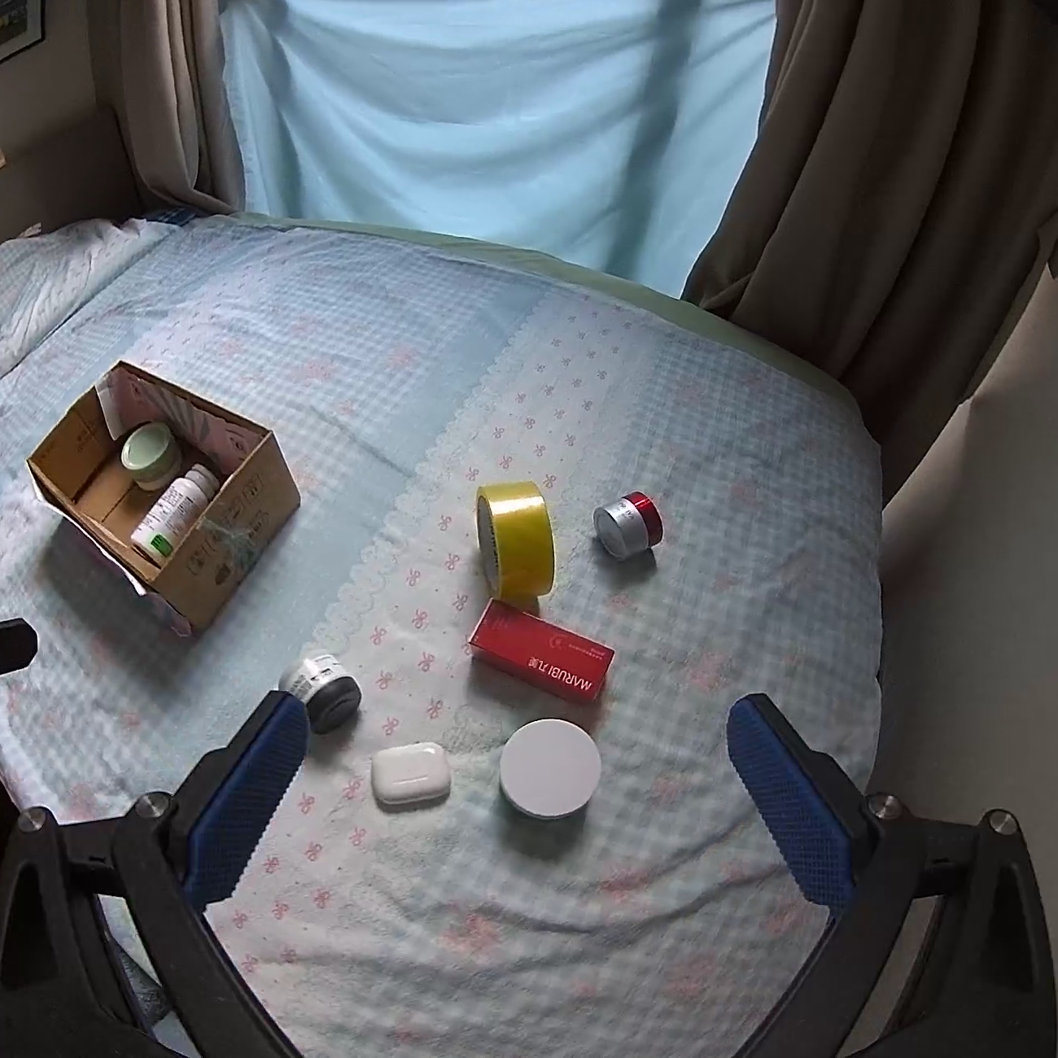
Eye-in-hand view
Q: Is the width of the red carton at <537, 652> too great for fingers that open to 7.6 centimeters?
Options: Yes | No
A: No
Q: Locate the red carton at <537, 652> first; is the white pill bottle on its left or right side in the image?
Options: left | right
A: left
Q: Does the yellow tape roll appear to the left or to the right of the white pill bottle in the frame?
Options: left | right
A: right
